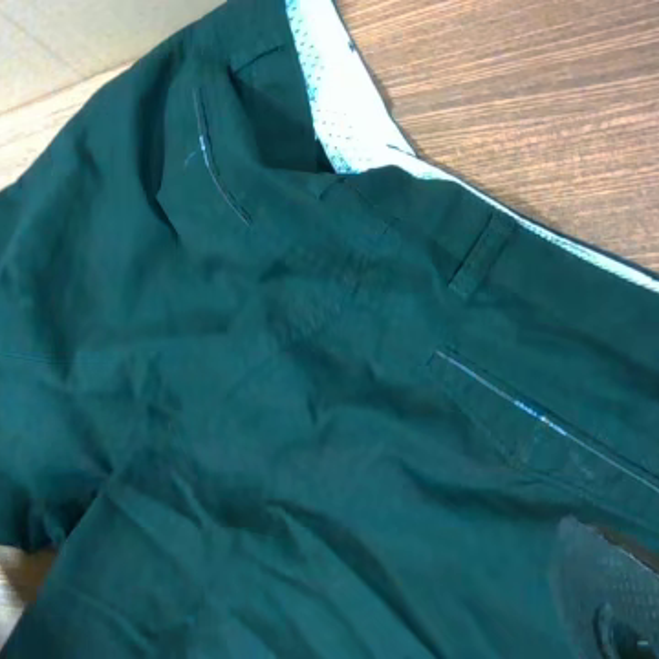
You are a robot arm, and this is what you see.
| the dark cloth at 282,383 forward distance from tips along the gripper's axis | 23.5 centimetres |
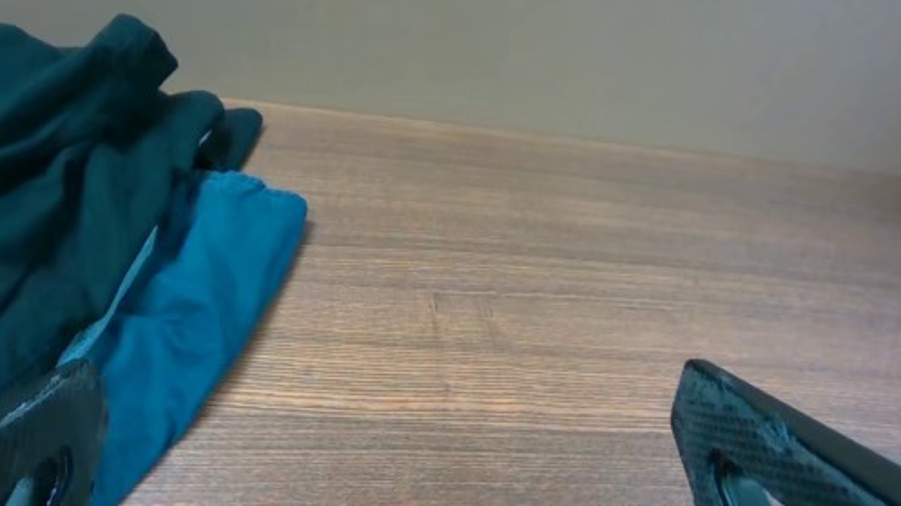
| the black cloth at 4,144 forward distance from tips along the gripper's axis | 22.7 centimetres |
